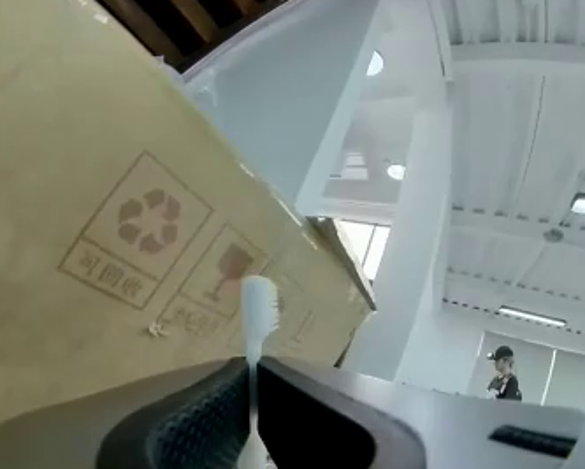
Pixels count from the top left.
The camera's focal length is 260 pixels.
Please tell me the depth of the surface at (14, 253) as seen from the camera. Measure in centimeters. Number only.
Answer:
7.7
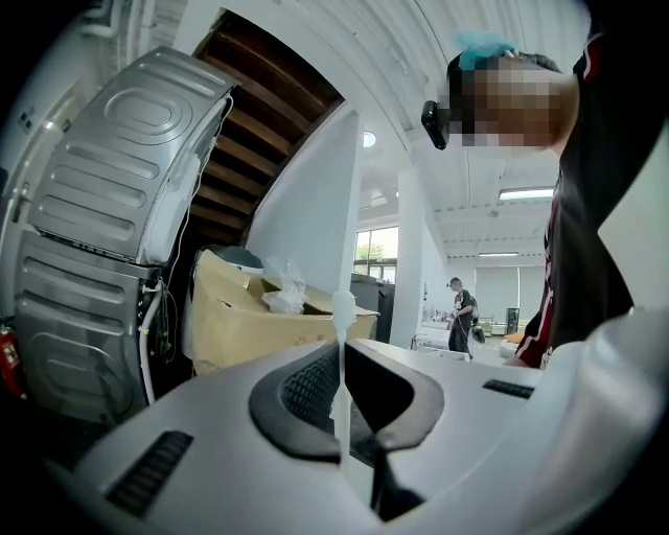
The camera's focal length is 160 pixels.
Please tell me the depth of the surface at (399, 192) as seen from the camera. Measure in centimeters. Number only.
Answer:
167.4
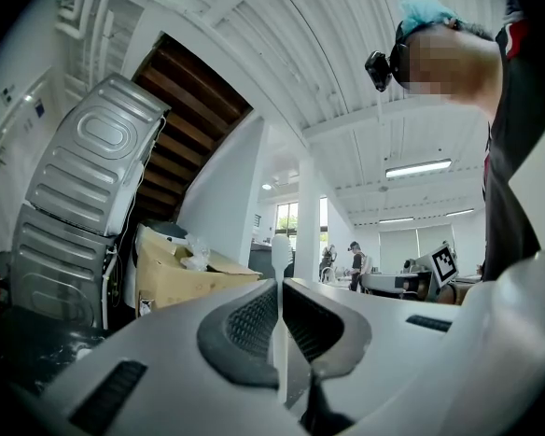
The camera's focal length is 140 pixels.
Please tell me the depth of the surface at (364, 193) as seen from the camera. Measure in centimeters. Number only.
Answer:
294.5
